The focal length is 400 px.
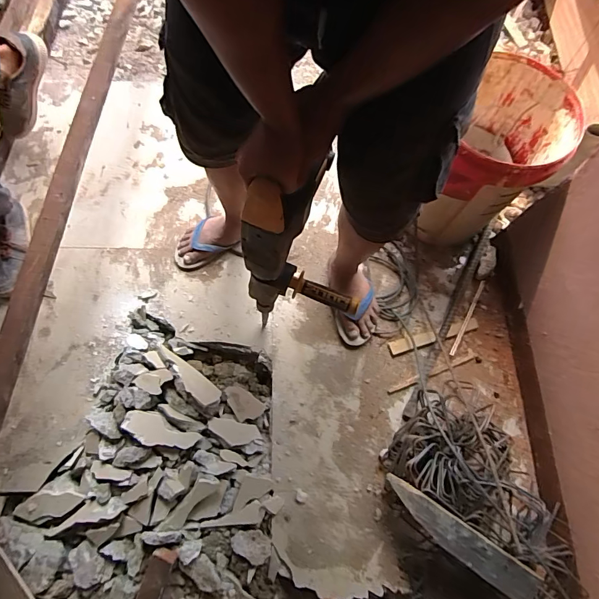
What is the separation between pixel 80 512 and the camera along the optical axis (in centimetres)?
84.4

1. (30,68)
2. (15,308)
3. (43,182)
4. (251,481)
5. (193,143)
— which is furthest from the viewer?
(43,182)

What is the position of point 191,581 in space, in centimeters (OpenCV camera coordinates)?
(-23.3, 60.4, 84.7)

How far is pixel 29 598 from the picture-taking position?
2.694ft

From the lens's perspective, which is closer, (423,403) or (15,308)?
(15,308)

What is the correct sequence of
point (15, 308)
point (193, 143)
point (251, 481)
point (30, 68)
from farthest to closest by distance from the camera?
point (30, 68) → point (251, 481) → point (15, 308) → point (193, 143)

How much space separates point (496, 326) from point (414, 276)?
0.248 meters

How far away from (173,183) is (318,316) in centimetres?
58.7

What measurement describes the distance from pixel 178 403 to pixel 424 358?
618 mm

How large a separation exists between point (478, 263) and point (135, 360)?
37.11 inches

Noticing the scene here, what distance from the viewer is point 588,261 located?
829mm

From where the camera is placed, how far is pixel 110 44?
1.020m

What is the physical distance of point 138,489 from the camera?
33.87 inches

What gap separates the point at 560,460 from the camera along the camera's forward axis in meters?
0.899

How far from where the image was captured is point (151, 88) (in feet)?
4.256

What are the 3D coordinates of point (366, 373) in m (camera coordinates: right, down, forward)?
(0.168, 0.186, 1.021)

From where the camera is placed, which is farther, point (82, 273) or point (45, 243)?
point (82, 273)

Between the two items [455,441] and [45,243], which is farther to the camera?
[455,441]

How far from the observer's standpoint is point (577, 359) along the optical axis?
2.687 ft

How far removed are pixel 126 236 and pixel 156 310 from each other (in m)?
0.248

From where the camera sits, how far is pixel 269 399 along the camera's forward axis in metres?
1.001

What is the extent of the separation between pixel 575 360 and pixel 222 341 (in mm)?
773

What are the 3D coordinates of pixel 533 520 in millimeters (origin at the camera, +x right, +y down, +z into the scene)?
(479, 456, 855)
